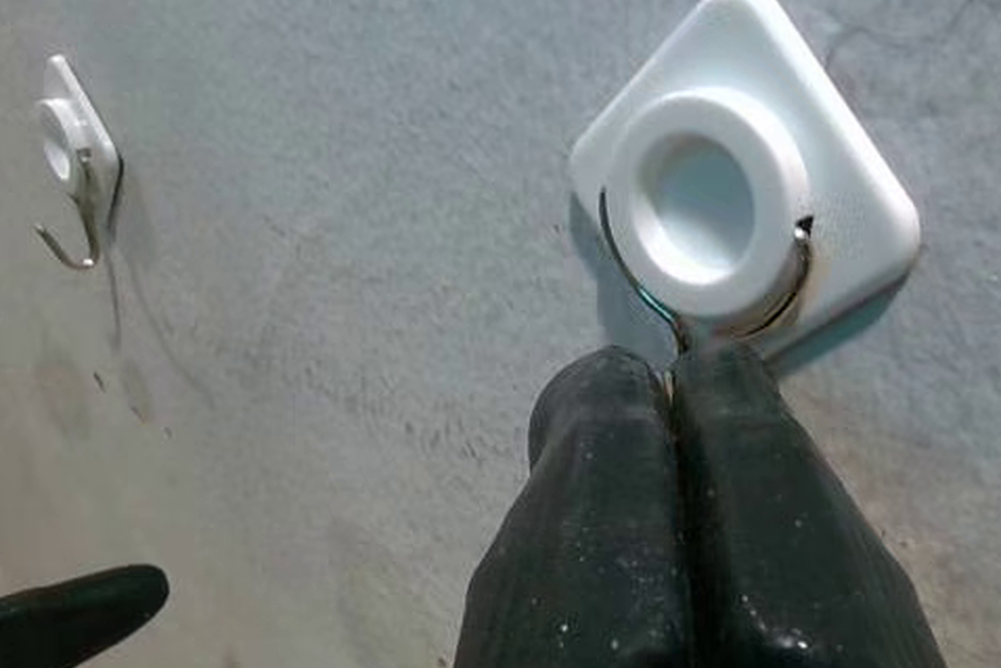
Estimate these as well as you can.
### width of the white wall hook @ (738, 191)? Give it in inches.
1.4 inches

